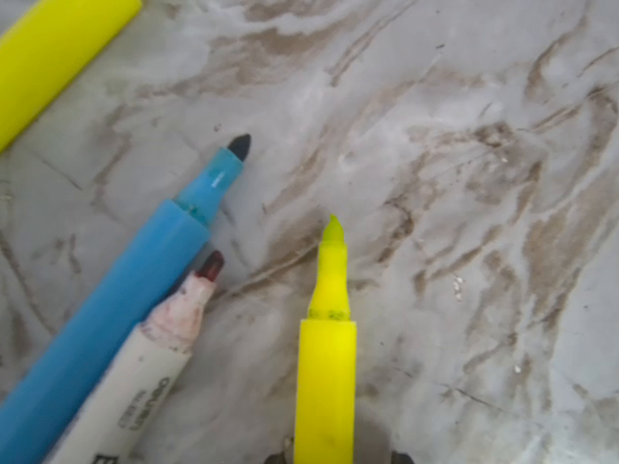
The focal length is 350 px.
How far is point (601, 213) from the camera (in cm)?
10.7
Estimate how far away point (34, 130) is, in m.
0.106
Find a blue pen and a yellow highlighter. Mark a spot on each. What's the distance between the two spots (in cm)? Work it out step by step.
Blue pen: pixel (0, 460), depth ≈ 8.5 cm
Yellow highlighter: pixel (326, 362), depth ≈ 8.7 cm
Offset in the image plane ≈ 8.2 cm
Depth offset = 8.7 - 8.5 = 0.2 cm
Straight-line distance = √(offset in the image plane² + depth offset²) = √(8.2² + 0.2²) = 8.2 cm
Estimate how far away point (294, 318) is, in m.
0.102
